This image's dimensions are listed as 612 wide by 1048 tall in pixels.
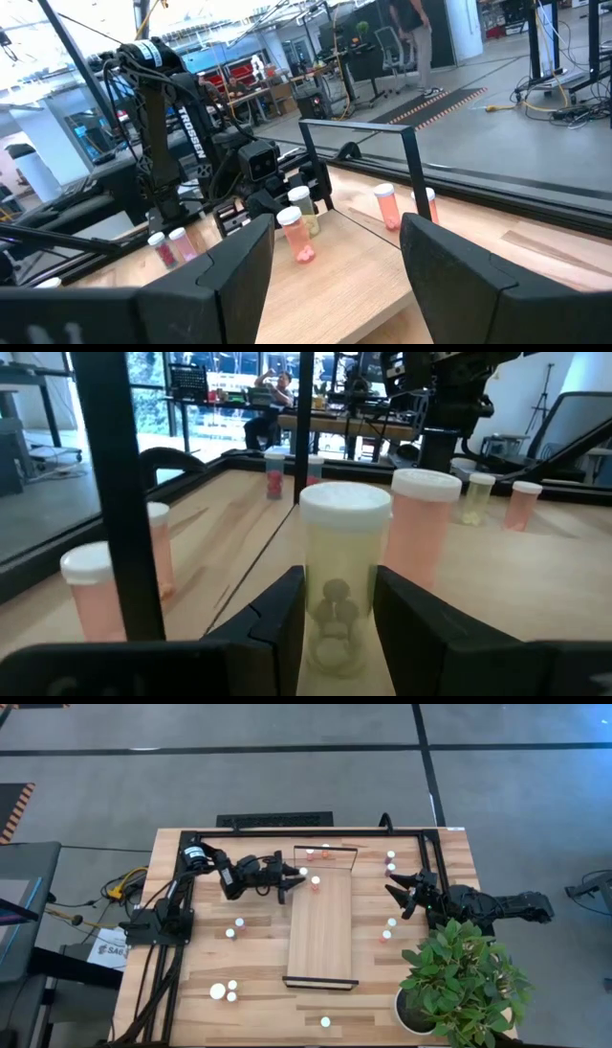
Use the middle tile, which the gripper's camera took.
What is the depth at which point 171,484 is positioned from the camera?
0.373 meters

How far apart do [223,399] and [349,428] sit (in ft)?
7.016

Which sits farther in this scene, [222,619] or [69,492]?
[69,492]

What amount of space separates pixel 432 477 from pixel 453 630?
0.264ft

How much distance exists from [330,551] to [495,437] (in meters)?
3.618

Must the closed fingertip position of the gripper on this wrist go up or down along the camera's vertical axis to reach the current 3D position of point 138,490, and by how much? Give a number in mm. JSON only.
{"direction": "up", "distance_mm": 27}

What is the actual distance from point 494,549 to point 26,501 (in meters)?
2.700

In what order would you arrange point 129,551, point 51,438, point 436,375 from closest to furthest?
point 129,551
point 436,375
point 51,438

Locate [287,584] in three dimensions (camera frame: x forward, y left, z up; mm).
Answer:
(89, 6, -16)

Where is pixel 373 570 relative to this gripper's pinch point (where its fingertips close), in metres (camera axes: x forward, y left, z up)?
(-0.009, -0.011, 0.005)

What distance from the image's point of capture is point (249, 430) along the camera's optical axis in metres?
3.112

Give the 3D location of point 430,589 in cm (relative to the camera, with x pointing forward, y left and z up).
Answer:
(15.1, -5.9, -3.0)

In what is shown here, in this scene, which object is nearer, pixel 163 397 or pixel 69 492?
pixel 69 492

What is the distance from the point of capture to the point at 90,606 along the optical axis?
0.133m

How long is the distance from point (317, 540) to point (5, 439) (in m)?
2.912

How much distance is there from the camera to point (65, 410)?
3.059 m

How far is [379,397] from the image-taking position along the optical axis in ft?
5.711

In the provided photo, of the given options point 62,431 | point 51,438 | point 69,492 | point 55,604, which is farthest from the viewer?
point 62,431

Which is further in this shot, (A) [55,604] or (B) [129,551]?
(A) [55,604]

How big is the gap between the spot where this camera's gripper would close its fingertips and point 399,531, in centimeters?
4.4

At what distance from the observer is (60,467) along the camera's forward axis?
102.69 inches

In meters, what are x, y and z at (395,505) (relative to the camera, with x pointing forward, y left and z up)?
(0.135, -0.038, 0.010)

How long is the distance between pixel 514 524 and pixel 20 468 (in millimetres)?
2991

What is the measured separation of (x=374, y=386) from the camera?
1764 mm

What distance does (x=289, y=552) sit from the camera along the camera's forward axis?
11.01 inches

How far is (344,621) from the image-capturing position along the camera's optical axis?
104 mm

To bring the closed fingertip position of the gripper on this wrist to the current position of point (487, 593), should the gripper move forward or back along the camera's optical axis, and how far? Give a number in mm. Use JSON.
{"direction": "forward", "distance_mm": 49}
